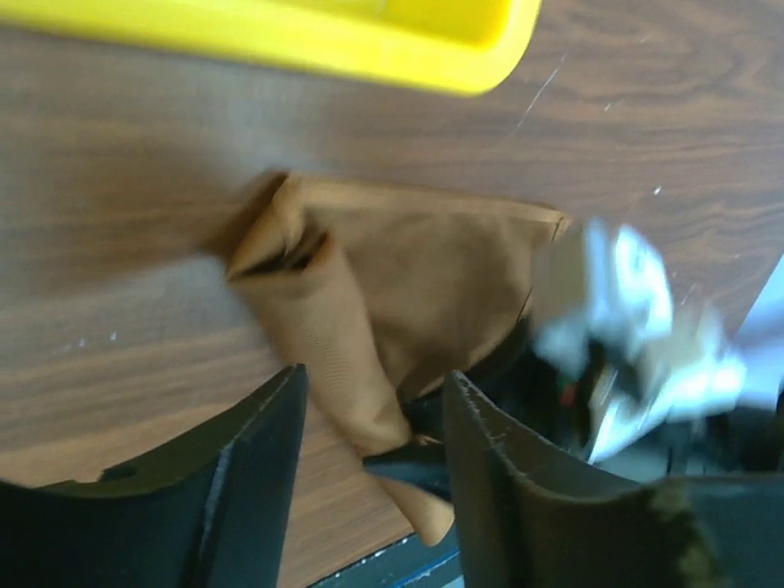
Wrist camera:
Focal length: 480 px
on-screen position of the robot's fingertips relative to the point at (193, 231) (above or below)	below
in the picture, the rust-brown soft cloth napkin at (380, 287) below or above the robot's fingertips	above
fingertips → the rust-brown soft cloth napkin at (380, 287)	0.094 m
